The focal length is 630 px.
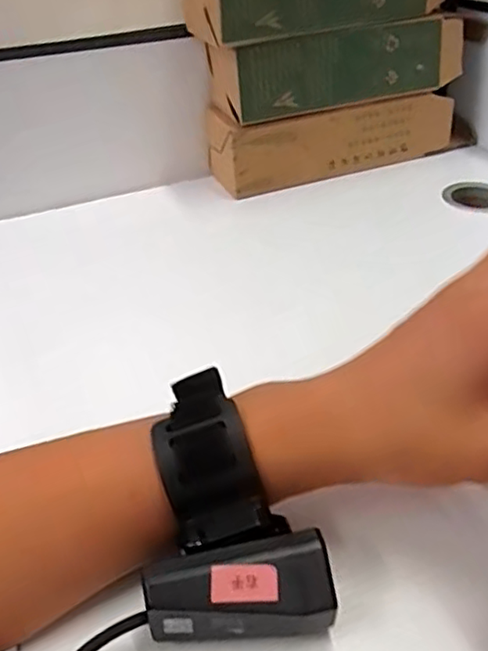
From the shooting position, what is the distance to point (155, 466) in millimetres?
248

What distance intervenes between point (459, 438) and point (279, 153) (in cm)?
38.1

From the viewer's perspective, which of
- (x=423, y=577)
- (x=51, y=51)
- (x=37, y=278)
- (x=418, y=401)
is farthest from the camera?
(x=37, y=278)

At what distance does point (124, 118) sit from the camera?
0.590 metres

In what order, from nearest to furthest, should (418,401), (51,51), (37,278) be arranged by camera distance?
(418,401) → (51,51) → (37,278)

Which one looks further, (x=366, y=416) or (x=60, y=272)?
(x=60, y=272)

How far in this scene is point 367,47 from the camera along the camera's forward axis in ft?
1.753

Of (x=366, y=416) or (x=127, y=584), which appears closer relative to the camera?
(x=366, y=416)

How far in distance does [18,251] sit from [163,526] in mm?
381

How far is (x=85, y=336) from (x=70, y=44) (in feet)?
0.819

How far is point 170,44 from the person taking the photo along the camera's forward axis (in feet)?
1.775

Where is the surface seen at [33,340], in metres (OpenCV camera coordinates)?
(-0.187, 0.013, 0.572)

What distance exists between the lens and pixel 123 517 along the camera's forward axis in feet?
0.800

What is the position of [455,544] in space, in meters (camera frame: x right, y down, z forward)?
(0.091, 0.094, 0.270)

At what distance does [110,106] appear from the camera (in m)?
0.574

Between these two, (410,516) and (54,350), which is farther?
(54,350)

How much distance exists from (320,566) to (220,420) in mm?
67

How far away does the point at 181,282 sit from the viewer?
1.924ft

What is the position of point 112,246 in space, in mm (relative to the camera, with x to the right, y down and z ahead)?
(-119, -72, 573)

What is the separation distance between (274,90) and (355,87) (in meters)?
0.081

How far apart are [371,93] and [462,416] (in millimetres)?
410

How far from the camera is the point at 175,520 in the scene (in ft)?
0.821

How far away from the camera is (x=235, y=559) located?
0.241 m
